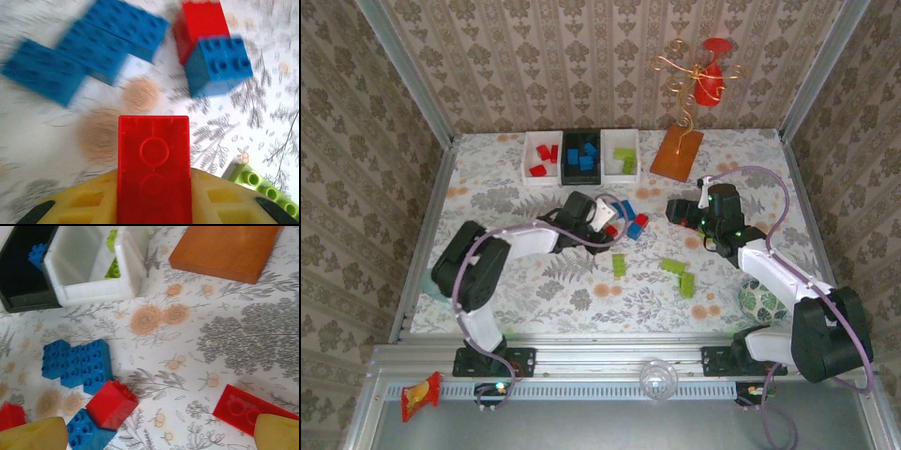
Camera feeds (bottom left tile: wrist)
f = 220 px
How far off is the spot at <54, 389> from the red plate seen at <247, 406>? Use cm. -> Going straight from the red plate seen at <247, 406> to the spot at <54, 389> covers 24.6 centimeters.
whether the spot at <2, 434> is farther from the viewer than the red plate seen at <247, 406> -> nope
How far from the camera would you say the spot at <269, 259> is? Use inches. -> In camera coordinates, the spot at <269, 259> has a depth of 10.4 inches.
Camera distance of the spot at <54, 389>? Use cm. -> The camera is separated from the spot at <54, 389> by 30.6 centimeters.
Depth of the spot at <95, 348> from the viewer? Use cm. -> The camera sees the spot at <95, 348> at a depth of 28.4 centimeters.
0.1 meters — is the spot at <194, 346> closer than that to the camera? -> nope
